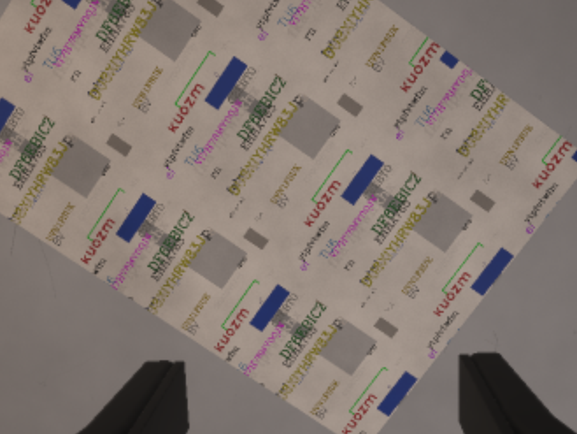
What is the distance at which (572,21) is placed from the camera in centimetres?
24.7

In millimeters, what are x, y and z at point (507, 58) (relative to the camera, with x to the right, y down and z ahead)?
(115, -83, 253)

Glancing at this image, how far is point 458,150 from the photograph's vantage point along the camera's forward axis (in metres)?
0.265

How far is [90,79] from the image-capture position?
27.3cm

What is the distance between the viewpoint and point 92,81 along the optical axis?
0.896 feet

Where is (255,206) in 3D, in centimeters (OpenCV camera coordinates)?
(-1.8, -0.6, 28.0)

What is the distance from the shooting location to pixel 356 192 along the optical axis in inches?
10.77

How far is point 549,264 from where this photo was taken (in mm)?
273

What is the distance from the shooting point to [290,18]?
25.8 cm

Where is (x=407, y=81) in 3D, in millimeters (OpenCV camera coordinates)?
(63, -71, 260)

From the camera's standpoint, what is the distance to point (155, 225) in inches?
11.27

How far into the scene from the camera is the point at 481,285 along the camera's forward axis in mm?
278
